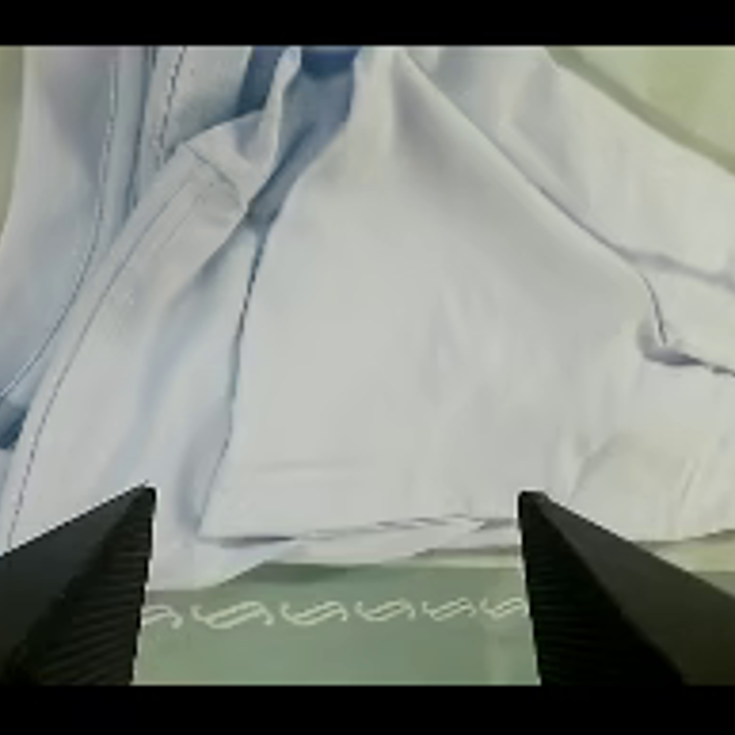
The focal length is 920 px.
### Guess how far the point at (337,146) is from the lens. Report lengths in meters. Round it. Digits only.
0.28

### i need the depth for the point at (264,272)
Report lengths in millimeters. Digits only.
278

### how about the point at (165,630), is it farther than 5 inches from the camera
Yes.

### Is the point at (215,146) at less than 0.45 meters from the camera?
Yes.

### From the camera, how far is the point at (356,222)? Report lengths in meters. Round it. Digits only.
0.29

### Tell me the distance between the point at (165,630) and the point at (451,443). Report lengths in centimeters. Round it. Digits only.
12

